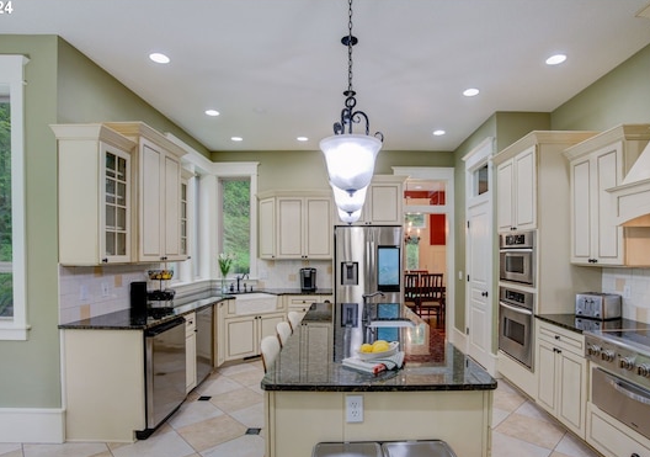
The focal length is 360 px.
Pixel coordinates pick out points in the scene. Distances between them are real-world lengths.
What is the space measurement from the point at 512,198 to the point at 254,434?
3.23 metres

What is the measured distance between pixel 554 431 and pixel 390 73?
3321 millimetres

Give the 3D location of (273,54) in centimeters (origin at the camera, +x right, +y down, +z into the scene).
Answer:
(-39, -138, 300)

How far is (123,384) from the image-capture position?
2.81 meters

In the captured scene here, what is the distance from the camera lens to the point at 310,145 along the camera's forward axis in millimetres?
5552

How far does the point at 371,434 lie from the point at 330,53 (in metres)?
2.67

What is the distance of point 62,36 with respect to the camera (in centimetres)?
289

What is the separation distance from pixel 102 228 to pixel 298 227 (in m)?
2.84

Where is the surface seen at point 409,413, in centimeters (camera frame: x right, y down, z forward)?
(38, 83, 156)

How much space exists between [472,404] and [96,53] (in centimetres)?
362

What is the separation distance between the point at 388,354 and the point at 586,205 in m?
2.37

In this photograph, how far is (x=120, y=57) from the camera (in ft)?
10.3

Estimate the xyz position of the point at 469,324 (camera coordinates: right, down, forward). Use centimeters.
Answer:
(201, 133, 483)

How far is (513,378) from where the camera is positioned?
351 centimetres

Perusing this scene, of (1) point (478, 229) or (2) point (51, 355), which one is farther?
(1) point (478, 229)

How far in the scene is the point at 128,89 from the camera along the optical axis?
374 centimetres

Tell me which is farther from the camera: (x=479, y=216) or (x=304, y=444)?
(x=479, y=216)

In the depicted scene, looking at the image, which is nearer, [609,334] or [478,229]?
[609,334]

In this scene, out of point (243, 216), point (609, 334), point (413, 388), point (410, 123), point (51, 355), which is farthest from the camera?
point (243, 216)

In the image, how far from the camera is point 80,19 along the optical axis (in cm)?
266

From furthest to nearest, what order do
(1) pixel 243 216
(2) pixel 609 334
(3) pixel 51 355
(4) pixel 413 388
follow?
(1) pixel 243 216, (3) pixel 51 355, (2) pixel 609 334, (4) pixel 413 388

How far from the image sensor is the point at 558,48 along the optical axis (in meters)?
2.74

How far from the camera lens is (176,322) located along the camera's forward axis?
332 cm
